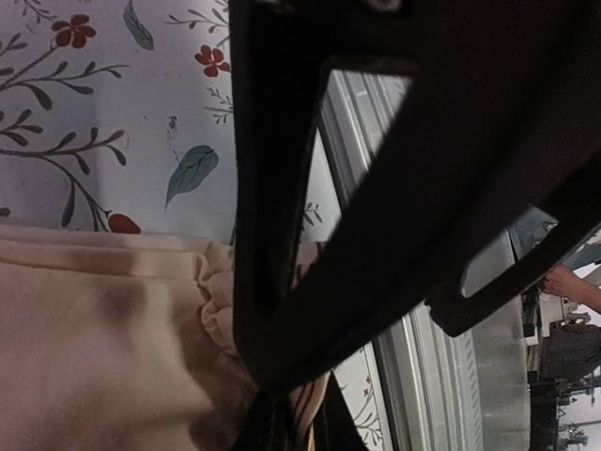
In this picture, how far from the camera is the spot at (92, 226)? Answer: 8 centimeters.
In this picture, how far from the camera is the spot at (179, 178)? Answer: 11 centimeters.
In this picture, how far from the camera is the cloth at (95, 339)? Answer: 7 centimeters.
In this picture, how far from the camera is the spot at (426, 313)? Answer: 21 centimeters.
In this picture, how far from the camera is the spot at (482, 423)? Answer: 25 centimeters.
